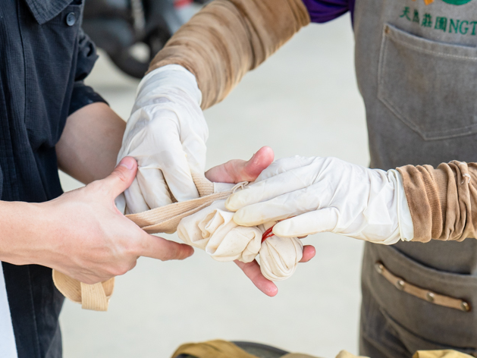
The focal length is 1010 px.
does the camera sit more than 52 cm from the tan fabric strip located at x=150, y=226
True or false?
true
Give the 3D distance separating the white latex glove located at x=326, y=200 and pixel x=164, y=178.
19 cm
Where along the depth axis is the white latex glove located at x=326, y=200, counting from the camera?
100 cm
Out of pixel x=403, y=144 and pixel x=305, y=180, which one is the farther away?
pixel x=403, y=144
How much distance separates the camera from the knotted fabric bundle located at x=199, y=234?
104 cm
Is pixel x=164, y=178 less than 70 cm out from the lens? True or false?
false
What distance separates the tan fabric strip located at x=150, y=226 from the knotted fabric bundle located at x=199, y=234?
6 cm
